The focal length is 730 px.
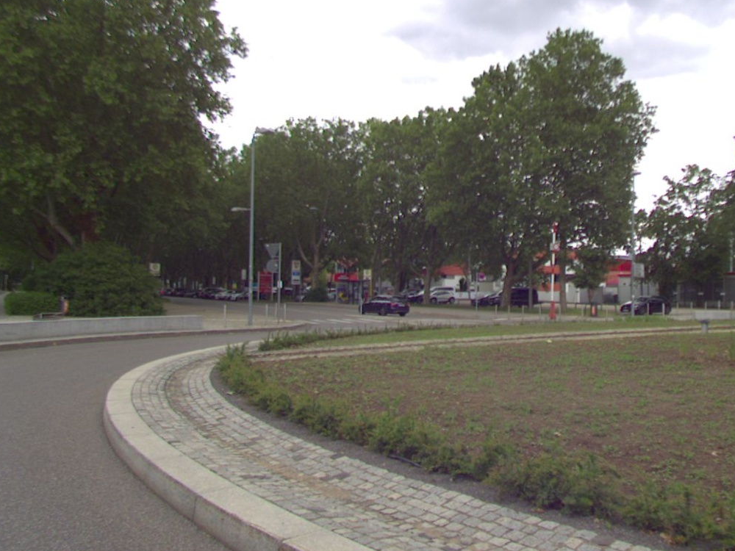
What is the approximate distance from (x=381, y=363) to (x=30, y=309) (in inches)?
1211

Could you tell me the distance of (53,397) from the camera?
11160 millimetres

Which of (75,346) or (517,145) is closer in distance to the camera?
(75,346)

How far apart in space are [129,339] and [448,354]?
48.4ft

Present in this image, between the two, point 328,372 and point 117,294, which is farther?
point 117,294

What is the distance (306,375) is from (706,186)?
6329 cm

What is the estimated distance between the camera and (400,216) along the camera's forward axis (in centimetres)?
7088

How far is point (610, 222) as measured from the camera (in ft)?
179

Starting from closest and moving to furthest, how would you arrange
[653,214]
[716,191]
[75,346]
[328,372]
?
[328,372] < [75,346] < [716,191] < [653,214]

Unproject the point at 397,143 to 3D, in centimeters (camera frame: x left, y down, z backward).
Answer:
(-324, -1333, -7594)

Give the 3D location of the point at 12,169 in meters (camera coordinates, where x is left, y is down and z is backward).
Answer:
(16.71, -4.91, -36.52)

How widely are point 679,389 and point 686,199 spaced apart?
63.5 metres

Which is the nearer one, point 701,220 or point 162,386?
point 162,386

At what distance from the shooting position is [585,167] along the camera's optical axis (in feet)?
172

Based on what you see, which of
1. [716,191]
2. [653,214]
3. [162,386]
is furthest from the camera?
[653,214]

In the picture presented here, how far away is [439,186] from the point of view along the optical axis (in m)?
60.4

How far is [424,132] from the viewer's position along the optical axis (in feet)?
243

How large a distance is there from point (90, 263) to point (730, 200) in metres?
51.9

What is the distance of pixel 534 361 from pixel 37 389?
8030 mm

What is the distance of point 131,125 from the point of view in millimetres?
38357

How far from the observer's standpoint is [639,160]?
179ft

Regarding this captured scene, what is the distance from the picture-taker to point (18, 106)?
36.4 m

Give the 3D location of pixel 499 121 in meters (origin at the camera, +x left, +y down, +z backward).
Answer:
(-9.75, -10.96, -52.82)
